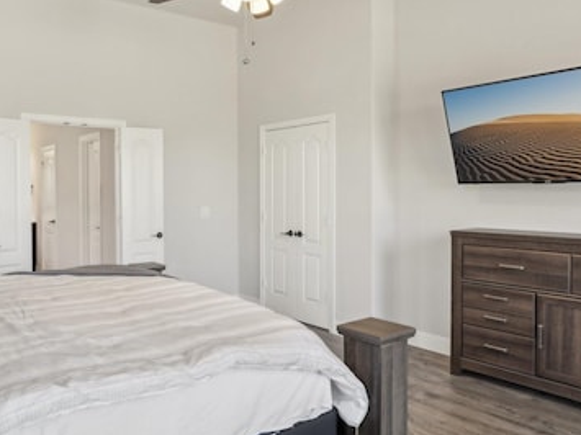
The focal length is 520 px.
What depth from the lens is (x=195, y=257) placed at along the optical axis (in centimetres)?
551

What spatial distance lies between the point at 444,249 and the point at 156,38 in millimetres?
3393

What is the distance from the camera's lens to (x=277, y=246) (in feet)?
17.8

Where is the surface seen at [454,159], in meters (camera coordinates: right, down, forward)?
(1.21, -0.45, 4.16)

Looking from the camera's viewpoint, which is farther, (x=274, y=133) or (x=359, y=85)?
(x=274, y=133)

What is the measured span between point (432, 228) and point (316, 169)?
1.15 m

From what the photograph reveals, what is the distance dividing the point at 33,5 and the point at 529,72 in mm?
4049

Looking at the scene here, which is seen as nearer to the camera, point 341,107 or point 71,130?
point 341,107

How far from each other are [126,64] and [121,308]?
340 centimetres

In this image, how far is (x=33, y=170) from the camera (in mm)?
7386

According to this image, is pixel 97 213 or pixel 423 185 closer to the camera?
pixel 423 185

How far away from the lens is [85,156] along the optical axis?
6.02m

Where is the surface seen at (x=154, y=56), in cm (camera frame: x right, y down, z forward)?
(-140, -166, 508)

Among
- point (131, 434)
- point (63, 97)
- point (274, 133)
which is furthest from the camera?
point (274, 133)

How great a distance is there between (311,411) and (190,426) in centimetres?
48

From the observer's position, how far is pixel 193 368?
1.52 m

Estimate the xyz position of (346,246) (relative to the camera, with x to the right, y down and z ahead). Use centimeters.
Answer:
(47, 25, 476)

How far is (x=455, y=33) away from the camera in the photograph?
168 inches

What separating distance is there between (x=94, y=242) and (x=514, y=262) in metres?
4.31

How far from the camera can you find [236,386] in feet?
5.29

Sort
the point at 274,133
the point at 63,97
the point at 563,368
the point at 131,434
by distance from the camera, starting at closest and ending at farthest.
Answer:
the point at 131,434 < the point at 563,368 < the point at 63,97 < the point at 274,133

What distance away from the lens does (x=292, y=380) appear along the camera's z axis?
5.75 ft

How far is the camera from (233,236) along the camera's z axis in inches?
230
